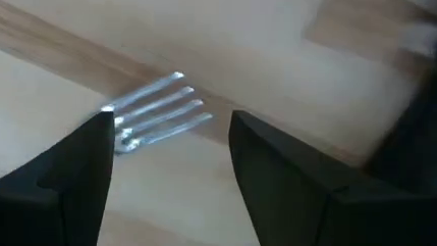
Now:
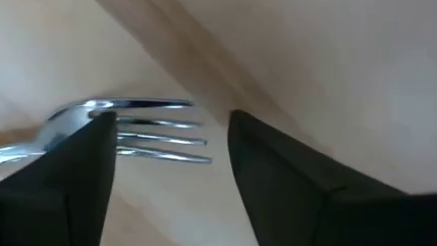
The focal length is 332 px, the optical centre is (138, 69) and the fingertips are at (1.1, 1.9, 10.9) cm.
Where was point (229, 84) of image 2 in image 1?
[127, 74]
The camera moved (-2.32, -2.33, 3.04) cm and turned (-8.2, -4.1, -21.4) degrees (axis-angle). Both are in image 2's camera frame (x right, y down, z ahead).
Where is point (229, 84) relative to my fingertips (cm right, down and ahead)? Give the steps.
Same point in image 1: (127, 74)
Lens distortion: small
With the camera's turn undone = (127, 74) rotated by (8.2, 4.1, 21.4) degrees = (158, 27)
Shift in x = 158 − 229 = -71 px
Pixels from centre = 158 − 138 = 20 px
Depth = (focal length × move right − pixels from centre × move ahead) / shift = (332 × (-2.32) − 20 × 3.04) / (-71) = (-770.24 − 60.8) / (-71) = -831.04 / (-71) = 11.7 cm
Right of the camera = (x − centre x) × depth / focal length = (229 − 138) × 11.7 / 332 = 3.2 cm
Down from the camera = (y − centre y) × depth / focal length = (84 − 69) × 11.7 / 332 = 0.5 cm
From the fingertips = (right, down, depth) − fingertips = (3.2, 0.5, 11.7) − (1.1, 1.9, 10.9) = (2.1, -1.4, 0.8) cm
Between the fingers? maybe
